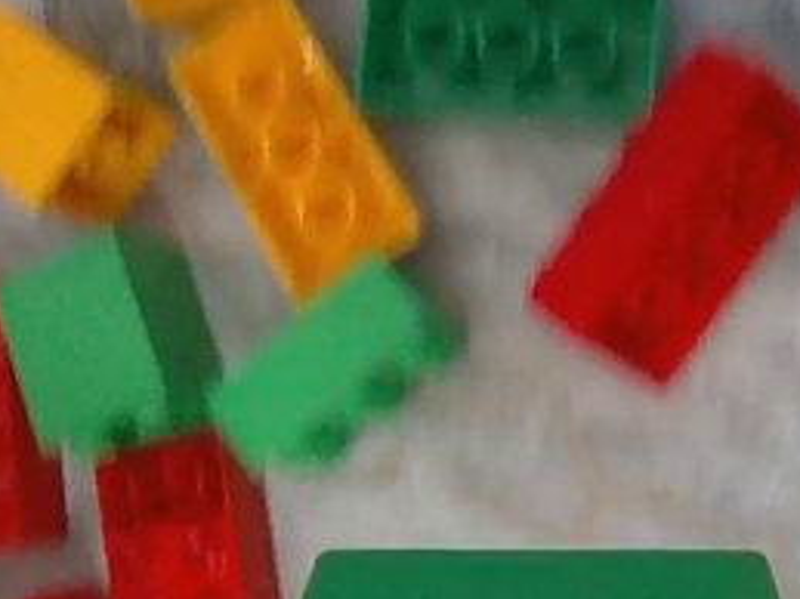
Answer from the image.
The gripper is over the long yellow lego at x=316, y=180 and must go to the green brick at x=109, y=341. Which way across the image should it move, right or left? Left.
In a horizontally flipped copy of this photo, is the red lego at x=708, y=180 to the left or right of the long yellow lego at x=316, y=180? Left.
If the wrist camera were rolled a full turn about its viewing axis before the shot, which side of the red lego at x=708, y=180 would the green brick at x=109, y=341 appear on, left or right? Left.
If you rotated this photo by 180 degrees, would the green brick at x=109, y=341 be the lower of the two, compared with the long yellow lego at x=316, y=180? No.
